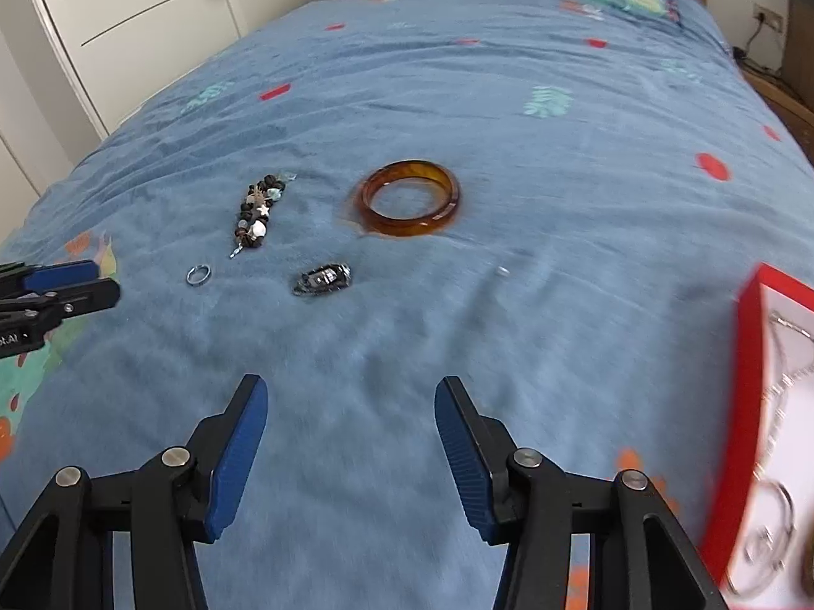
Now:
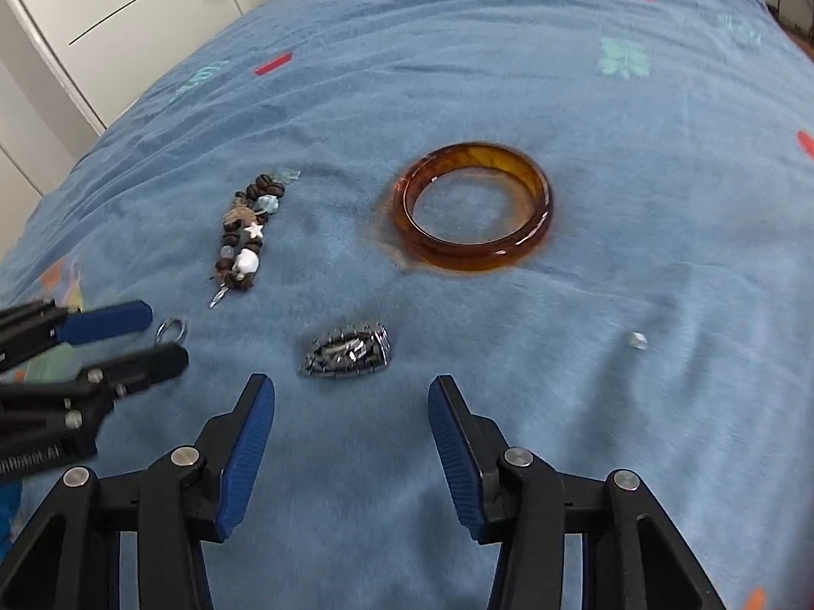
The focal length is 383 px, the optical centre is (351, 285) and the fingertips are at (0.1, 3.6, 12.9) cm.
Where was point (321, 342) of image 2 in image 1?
[307, 272]
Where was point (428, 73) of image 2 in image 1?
[392, 111]
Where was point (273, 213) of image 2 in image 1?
[276, 200]
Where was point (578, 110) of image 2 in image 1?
[494, 140]
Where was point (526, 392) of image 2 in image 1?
[429, 296]
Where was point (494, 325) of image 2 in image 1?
[412, 261]
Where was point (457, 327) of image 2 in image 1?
[390, 263]
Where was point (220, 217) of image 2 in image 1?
[237, 202]
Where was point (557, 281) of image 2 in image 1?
[455, 241]
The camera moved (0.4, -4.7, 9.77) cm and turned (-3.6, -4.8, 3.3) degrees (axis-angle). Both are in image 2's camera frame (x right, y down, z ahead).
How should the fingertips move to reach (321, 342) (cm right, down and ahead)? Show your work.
In image 1: (307, 272)
Lens distortion: small
With the camera's turn undone = (307, 272) rotated by (3.6, 4.8, -3.3) degrees = (338, 250)
Parallax in y = 250 - 342 = -92 px
Pixels from centre = 250 - 285 = -35 px
Depth = (focal length * move down - pixels from centre * move ahead) / parallax = (383 * (-4.7) - (-35) * 9.77) / (-92) = (-1800.1 - (-341.95)) / (-92) = -1458.15 / (-92) = 15.8 cm
Right of the camera = (x - centre x) * depth / focal length = (321 - 351) * 15.8 / 383 = -1.2 cm
Down from the camera = (y - centre y) * depth / focal length = (342 - 285) * 15.8 / 383 = 2.4 cm
From the fingertips = (right, down, depth) - fingertips = (-1.2, 2.4, 15.8) - (0.1, 3.6, 12.9) = (-1.3, -1.2, 2.9) cm
Would closing now pinch that exact spot? no
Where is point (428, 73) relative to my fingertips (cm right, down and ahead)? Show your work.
In image 1: (392, 111)
Lens distortion: too large to triangulate
Estimated depth ≈ 25.2 cm
Right of the camera ≈ 5.8 cm
Down from the camera ≈ -16.0 cm
From the fingertips = (right, down, depth) - fingertips = (5.8, -16.0, 25.2) - (0.1, 3.6, 12.9) = (5.7, -19.6, 12.3) cm
Would closing now pinch that exact spot? no
